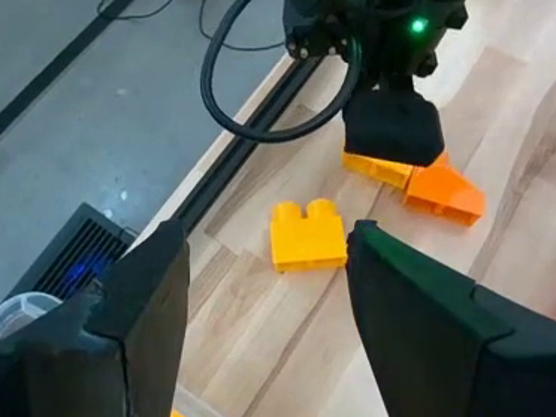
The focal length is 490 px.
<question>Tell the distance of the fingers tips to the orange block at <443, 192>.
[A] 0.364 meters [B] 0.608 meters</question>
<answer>[A] 0.364 meters</answer>
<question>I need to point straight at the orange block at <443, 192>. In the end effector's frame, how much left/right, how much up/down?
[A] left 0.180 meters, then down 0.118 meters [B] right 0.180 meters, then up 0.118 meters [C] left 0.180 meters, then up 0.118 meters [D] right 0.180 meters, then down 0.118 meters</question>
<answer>[D] right 0.180 meters, then down 0.118 meters</answer>
